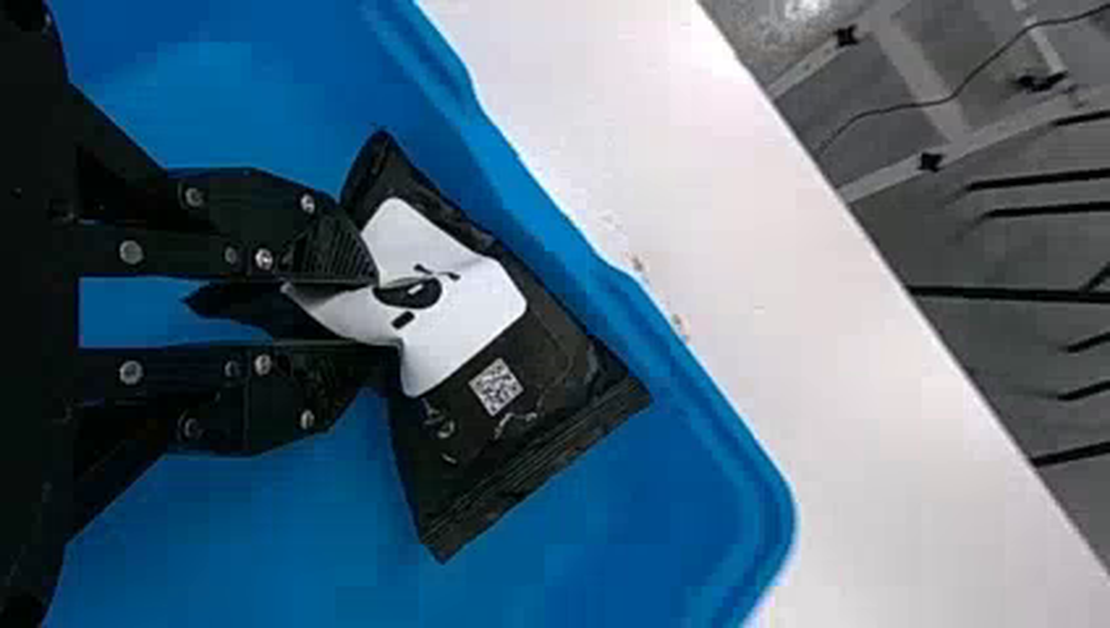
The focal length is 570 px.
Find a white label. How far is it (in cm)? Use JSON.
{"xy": [446, 304], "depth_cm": 16.5}
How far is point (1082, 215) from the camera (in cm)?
169.5
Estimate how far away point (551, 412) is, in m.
0.180
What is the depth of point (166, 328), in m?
0.210
